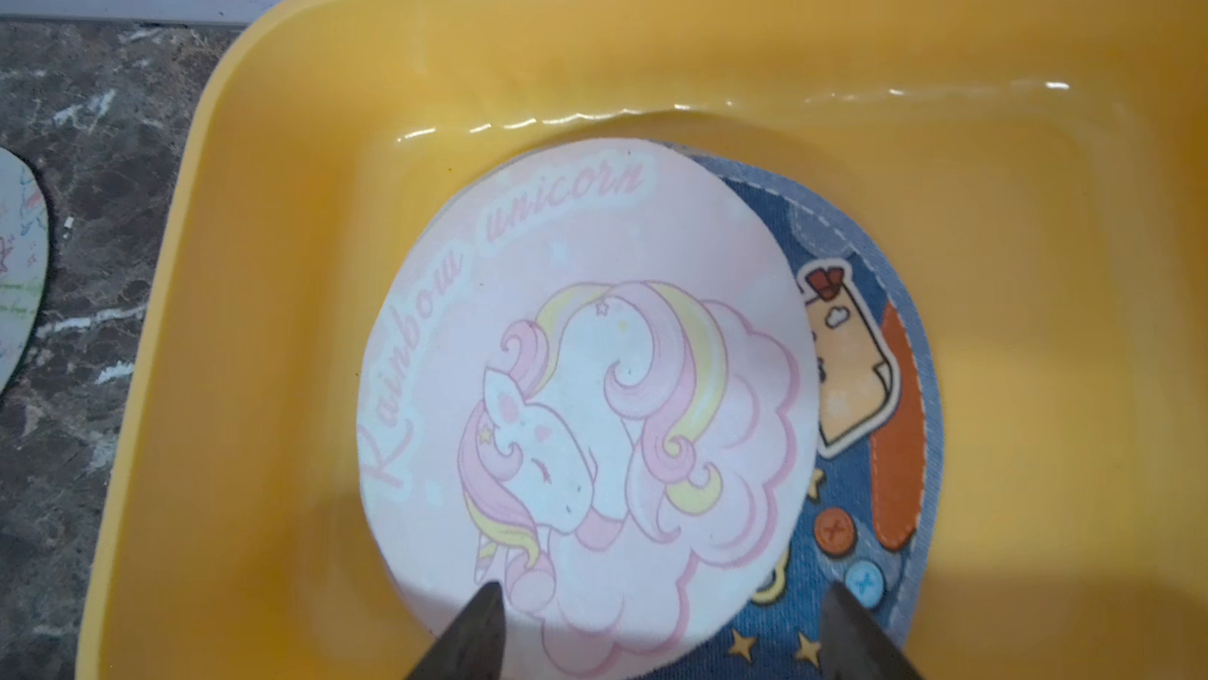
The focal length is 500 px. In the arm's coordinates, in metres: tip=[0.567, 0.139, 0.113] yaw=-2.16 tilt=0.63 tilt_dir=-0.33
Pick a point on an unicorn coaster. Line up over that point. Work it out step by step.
Unicorn coaster: pixel (584, 405)
Spot straight below the gripper: (712, 472)
Gap right in the image ≈ -0.046 m
Gap up in the image ≈ 0.019 m
Image right, in the arm's axes = (cos(yaw), sin(yaw)) = (cos(-2.16), sin(-2.16)) = (-0.556, -0.831)
Image up, in the arm's axes = (-sin(yaw), cos(yaw)) = (0.831, -0.556)
Move = gap right · image right + gap up · image up = -0.046 · (-0.556, -0.831) + 0.019 · (0.831, -0.556) = (0.041, 0.028) m
Goal = tip + move = (0.567, 0.139) + (0.041, 0.028) = (0.608, 0.167) m
Length of the move = √(0.041² + 0.028²) = 0.050 m
Already lined up (within 0.02 m)? 0.050 ≥ 0.02, so no
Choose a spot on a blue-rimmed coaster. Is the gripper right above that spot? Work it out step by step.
Blue-rimmed coaster: pixel (874, 443)
Spot straight below the gripper: (712, 472)
Gap right in the image ≈ 0.053 m
Gap up in the image ≈ 0.009 m
Image right, in the arm's axes = (cos(yaw), sin(yaw)) = (cos(-2.16), sin(-2.16)) = (-0.556, -0.831)
Image up, in the arm's axes = (-sin(yaw), cos(yaw)) = (0.831, -0.556)
Move = gap right · image right + gap up · image up = 0.053 · (-0.556, -0.831) + 0.009 · (0.831, -0.556) = (-0.022, -0.049) m
Goal = tip + move = (0.567, 0.139) + (-0.022, -0.049) = (0.545, 0.090) m
Length of the move = √((-0.022)² + (-0.049)²) = 0.054 m
Lined up (within 0.02 m)? 0.054 ≥ 0.02, so no
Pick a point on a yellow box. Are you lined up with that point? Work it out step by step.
Yellow box: pixel (187, 214)
Spot straight below the gripper: (712, 472)
Gap right in the image ≈ -0.175 m
Gap up in the image ≈ 0.078 m
Image right, in the arm's axes = (cos(yaw), sin(yaw)) = (cos(-2.16), sin(-2.16)) = (-0.556, -0.831)
Image up, in the arm's axes = (-sin(yaw), cos(yaw)) = (0.831, -0.556)
Move = gap right · image right + gap up · image up = -0.175 · (-0.556, -0.831) + 0.078 · (0.831, -0.556) = (0.162, 0.102) m
Goal = tip + move = (0.567, 0.139) + (0.162, 0.102) = (0.729, 0.241) m
Length of the move = √(0.162² + 0.102²) = 0.191 m
Lined up (within 0.02 m)? 0.191 ≥ 0.02, so no
